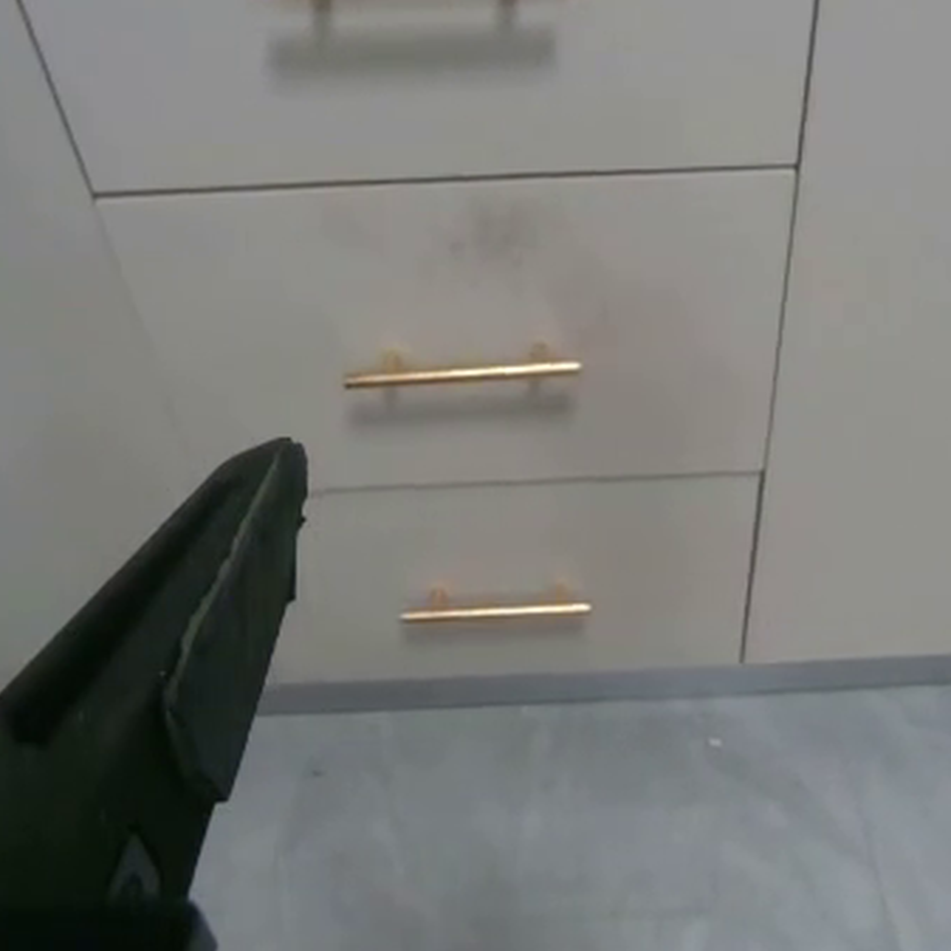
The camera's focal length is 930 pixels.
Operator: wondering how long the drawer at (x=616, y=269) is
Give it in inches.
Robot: Looks like 15.7 in.
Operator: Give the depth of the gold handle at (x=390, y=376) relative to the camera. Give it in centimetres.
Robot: Approximately 59.7 cm.
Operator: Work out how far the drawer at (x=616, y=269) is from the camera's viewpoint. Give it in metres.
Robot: It's 0.565 m away.
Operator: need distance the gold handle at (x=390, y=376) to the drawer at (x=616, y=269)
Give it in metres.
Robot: Close to 0.161 m.
